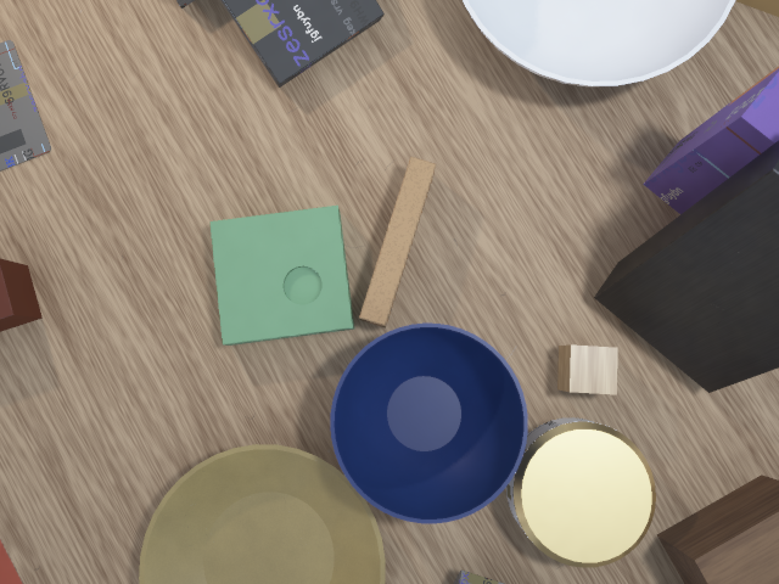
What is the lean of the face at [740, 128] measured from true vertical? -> 0 deg
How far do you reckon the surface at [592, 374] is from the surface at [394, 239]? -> 6 inches
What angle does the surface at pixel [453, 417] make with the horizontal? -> 0 deg
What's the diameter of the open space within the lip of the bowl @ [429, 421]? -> 4 inches
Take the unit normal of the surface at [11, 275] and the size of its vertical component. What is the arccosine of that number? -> 90 deg
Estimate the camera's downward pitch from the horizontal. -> 84 deg
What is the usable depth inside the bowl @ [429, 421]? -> 2 inches
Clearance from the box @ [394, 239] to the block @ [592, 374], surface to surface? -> 4 inches
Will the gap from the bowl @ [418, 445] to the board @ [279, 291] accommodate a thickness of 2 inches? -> No
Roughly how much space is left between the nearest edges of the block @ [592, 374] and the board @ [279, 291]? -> 5 inches
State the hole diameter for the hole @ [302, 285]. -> 1 inch
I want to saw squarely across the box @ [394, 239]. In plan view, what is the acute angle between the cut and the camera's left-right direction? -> 19 deg
